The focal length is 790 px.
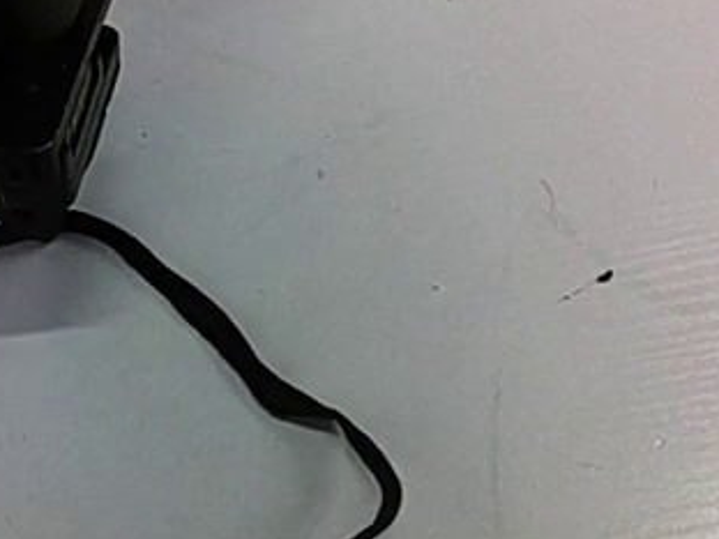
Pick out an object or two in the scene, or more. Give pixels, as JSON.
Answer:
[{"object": "thin black lace", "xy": [263, 372]}]

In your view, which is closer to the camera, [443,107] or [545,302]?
[545,302]

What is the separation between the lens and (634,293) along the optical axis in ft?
0.688

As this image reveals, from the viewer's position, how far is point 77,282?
26.5 cm

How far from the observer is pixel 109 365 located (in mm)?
245

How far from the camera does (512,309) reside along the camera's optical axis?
218 millimetres

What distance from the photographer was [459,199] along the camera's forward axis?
0.238 meters

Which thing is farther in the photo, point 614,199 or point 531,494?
point 614,199

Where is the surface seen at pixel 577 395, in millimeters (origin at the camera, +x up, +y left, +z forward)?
(-32, -58, 202)

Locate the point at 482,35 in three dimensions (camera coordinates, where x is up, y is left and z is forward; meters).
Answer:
(0.081, -0.044, 0.266)

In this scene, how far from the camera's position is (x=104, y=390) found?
0.791 ft

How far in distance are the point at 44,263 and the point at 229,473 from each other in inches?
4.52

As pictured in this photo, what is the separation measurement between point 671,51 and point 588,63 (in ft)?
0.095

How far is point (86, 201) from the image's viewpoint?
0.924 ft

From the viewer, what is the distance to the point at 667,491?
0.183m

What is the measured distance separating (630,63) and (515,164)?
55 mm

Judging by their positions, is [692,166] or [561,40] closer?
[692,166]

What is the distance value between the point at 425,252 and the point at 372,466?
0.065 meters
